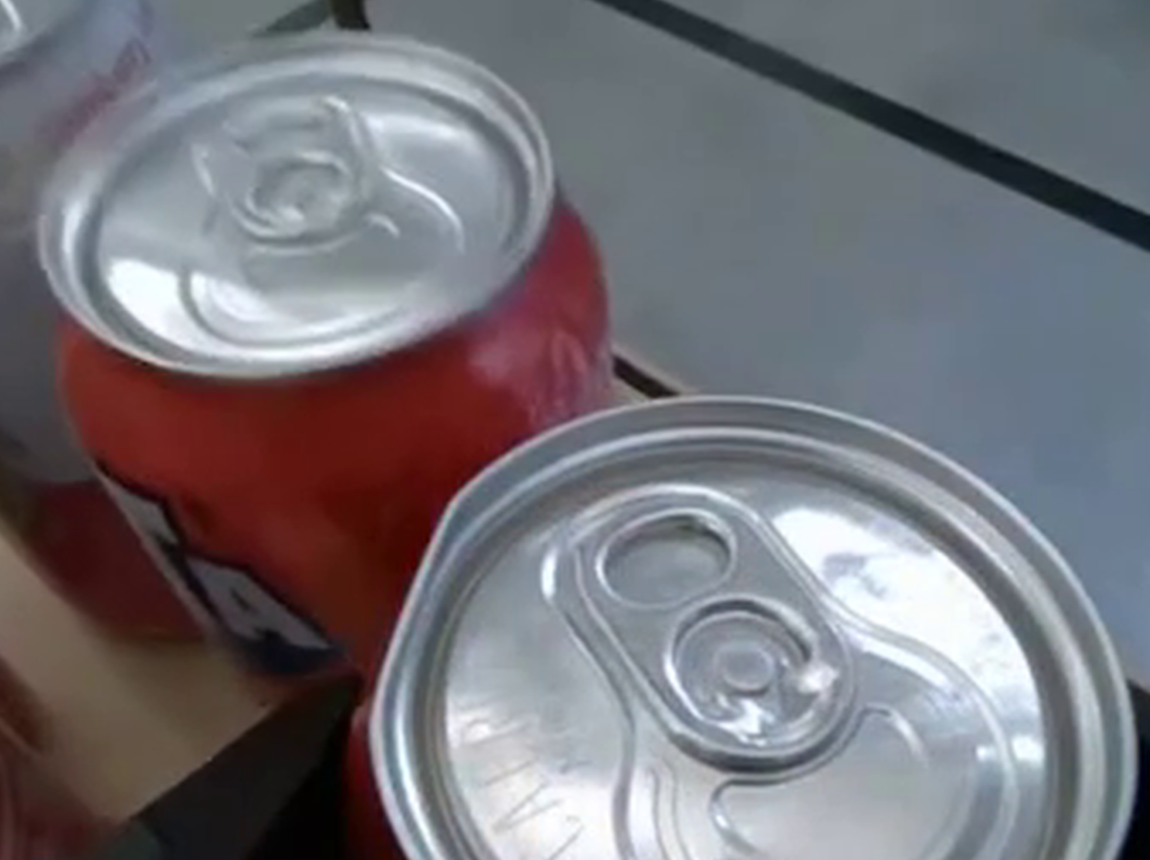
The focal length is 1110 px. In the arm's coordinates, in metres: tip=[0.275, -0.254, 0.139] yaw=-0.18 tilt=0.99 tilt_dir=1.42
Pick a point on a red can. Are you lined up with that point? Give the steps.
Red can: pixel (738, 762)
Where the gripper would land if lowered straight down: (700, 744)
Offset right in the picture ≈ 0.001 m
Offset up in the picture ≈ -0.015 m
Picture right, in the arm's axes = (cos(yaw), sin(yaw)) = (cos(-0.18), sin(-0.18)) = (0.984, -0.179)
Picture up, in the arm's axes = (-sin(yaw), cos(yaw)) = (0.179, 0.984)
Move = offset right × picture right + offset up × picture up = 0.001 × (0.984, -0.179) + (-0.015) × (0.179, 0.984) = (-0.002, -0.015) m
New position = tip + move = (0.275, -0.254) + (-0.002, -0.015) = (0.273, -0.269) m
Length of the move = √((-0.002)² + (-0.015)²) = 0.015 m
Lined up (within 0.02 m)? 0.015 < 0.02, so yes
